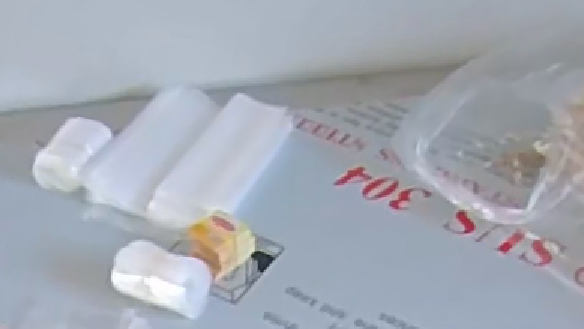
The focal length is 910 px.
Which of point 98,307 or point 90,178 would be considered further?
point 90,178

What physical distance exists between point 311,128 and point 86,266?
0.306 metres

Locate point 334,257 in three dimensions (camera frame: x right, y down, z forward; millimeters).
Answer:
(40, 89, 865)

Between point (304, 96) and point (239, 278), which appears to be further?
point (304, 96)

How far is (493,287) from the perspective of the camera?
0.848 metres

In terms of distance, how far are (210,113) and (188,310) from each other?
0.283 metres

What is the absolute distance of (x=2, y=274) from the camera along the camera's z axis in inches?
32.86

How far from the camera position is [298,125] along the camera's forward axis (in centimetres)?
101.6

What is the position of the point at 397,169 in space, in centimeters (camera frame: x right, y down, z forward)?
(11.2, 0.5, 96.9)

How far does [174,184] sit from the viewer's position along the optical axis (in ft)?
2.968

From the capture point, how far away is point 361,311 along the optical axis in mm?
814

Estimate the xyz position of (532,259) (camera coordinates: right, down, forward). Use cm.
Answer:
(23.3, 9.2, 87.9)

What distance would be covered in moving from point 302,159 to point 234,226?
0.166 m

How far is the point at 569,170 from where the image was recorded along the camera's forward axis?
0.889 meters

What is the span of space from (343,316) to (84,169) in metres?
0.303

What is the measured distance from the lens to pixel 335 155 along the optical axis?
0.983 metres

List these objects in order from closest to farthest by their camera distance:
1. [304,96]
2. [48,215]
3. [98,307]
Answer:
[98,307] → [48,215] → [304,96]

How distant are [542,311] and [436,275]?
102mm

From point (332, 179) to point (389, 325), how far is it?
0.655 feet

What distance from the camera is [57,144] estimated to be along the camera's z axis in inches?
36.46

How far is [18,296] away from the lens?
814mm

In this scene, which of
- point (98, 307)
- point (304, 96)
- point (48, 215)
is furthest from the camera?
point (304, 96)

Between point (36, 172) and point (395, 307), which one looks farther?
point (36, 172)
